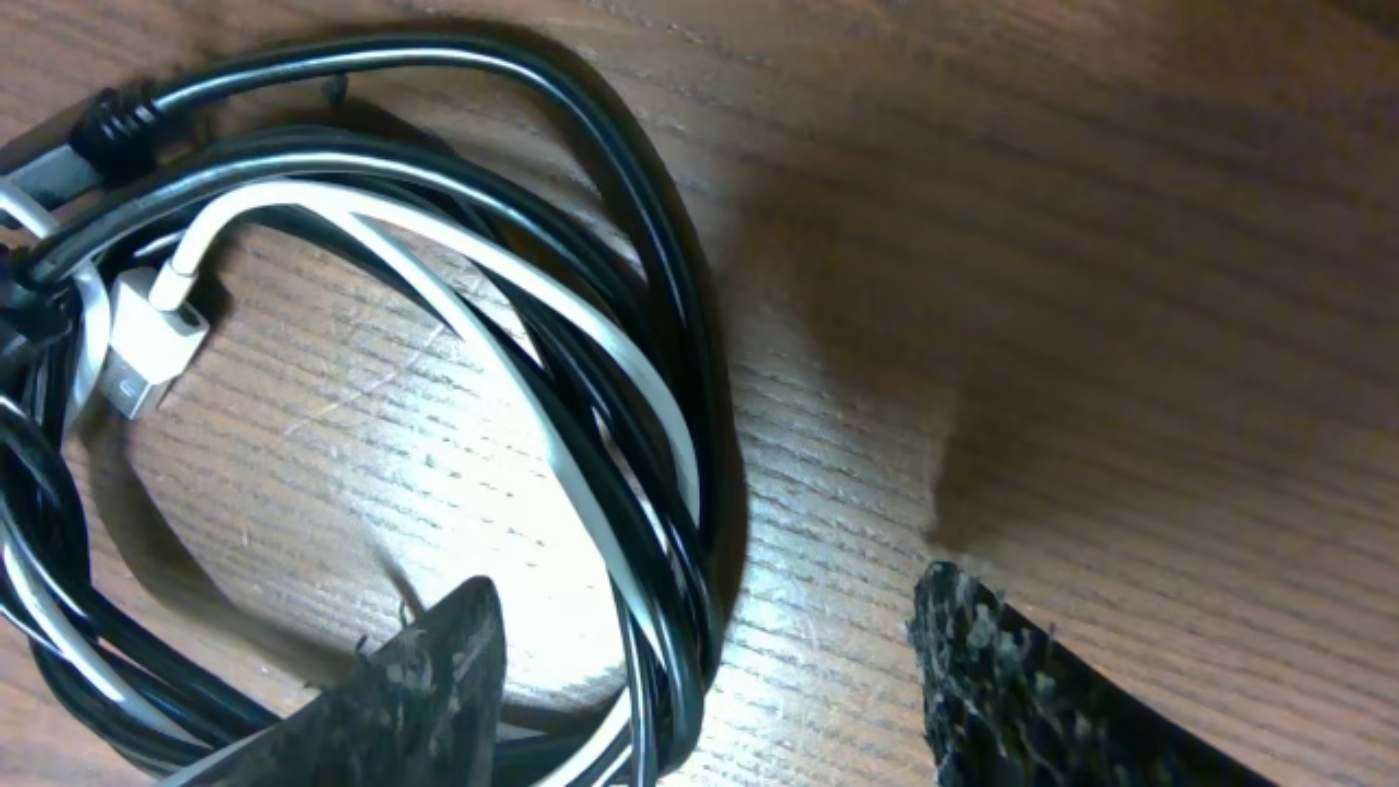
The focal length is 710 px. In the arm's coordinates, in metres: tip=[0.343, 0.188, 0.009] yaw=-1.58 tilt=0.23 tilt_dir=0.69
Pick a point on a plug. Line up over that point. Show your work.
Plug: pixel (158, 337)
Going straight down, the gripper lands at: (703, 607)
Offset right in the picture ≈ -0.087 m
Offset up in the picture ≈ 0.037 m
Picture right, in the arm's axes = (cos(yaw), sin(yaw)) = (cos(-1.58), sin(-1.58)) = (-0.009, -1.000)
Picture up, in the arm's axes = (-sin(yaw), cos(yaw)) = (1.000, -0.009)
Move = offset right × picture right + offset up × picture up = -0.087 × (-0.009, -1.000) + 0.037 × (1.000, -0.009) = (0.038, 0.087) m
Target = tip + move = (0.343, 0.188) + (0.038, 0.087) = (0.381, 0.275) m
Length of the move = √(0.038² + 0.087²) = 0.095 m
Lined up to begin with (within 0.02 m)? 0.095 ≥ 0.02, so no
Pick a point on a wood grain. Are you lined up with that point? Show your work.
Wood grain: pixel (1041, 200)
Going straight down, the gripper lands at: (703, 607)
Offset right in the picture ≈ 0.041 m
Offset up in the picture ≈ 0.058 m
Picture right, in the arm's axes = (cos(yaw), sin(yaw)) = (cos(-1.58), sin(-1.58)) = (-0.009, -1.000)
Picture up, in the arm's axes = (-sin(yaw), cos(yaw)) = (1.000, -0.009)
Move = offset right × picture right + offset up × picture up = 0.041 × (-0.009, -1.000) + 0.058 × (1.000, -0.009) = (0.058, -0.042) m
Target = tip + move = (0.343, 0.188) + (0.058, -0.042) = (0.401, 0.146) m
Length of the move = √(0.058² + (-0.042)²) = 0.072 m
Lined up (within 0.02 m)? 0.072 ≥ 0.02, so no
